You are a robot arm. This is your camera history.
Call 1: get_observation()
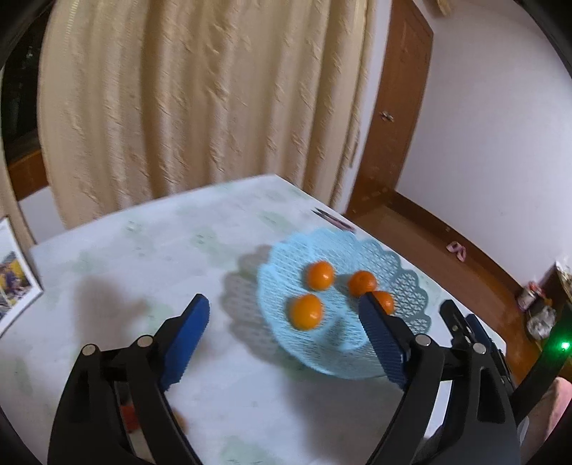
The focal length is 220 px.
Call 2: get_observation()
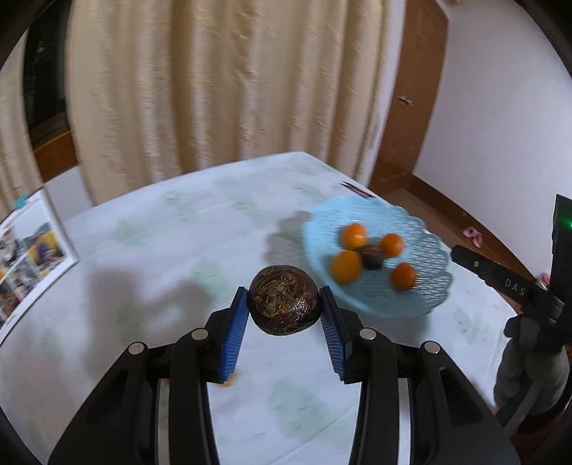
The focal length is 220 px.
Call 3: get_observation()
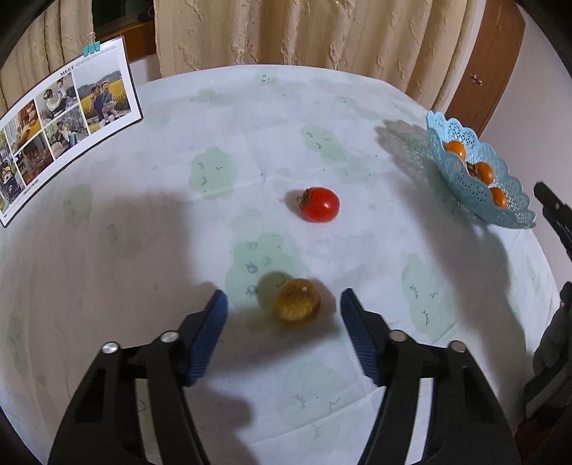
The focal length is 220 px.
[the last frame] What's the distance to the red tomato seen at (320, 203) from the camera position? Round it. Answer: Depth: 15 centimeters.
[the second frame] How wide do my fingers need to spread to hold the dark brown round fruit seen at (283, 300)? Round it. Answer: Something like 4 centimeters.
